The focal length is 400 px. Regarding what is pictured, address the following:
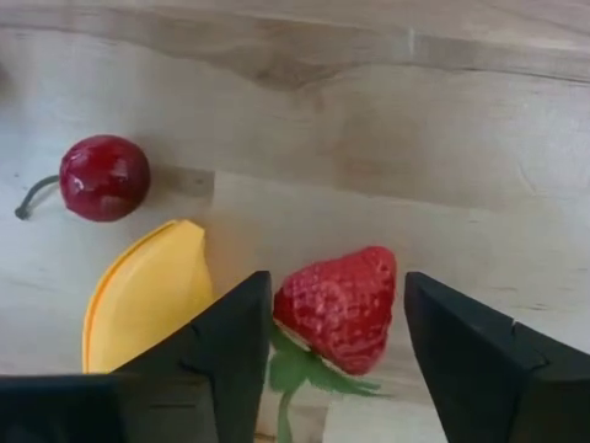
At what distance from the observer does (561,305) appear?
0.113 metres

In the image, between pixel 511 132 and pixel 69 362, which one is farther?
pixel 69 362

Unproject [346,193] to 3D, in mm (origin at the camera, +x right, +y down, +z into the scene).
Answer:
(16, -8, 120)

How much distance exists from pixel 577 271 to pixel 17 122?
0.599ft

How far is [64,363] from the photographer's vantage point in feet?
0.497

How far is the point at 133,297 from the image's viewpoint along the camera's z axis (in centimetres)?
10.6

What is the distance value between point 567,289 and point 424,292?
0.053 meters

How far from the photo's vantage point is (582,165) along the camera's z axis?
0.345ft

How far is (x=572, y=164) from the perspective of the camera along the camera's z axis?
0.347 feet

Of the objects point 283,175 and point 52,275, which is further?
point 52,275

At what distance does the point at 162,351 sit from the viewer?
0.064 meters

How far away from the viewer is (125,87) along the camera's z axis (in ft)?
0.420

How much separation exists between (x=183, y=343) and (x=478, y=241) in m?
0.088

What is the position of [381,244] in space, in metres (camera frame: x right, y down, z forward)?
(0.026, 0.007, 0.120)

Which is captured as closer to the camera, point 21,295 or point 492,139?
point 492,139

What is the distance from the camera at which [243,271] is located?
0.427ft

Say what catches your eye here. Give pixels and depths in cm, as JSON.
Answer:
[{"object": "yellow-orange banana", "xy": [148, 297], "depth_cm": 10.7}, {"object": "small red toy strawberry", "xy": [341, 307], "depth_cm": 10.0}]
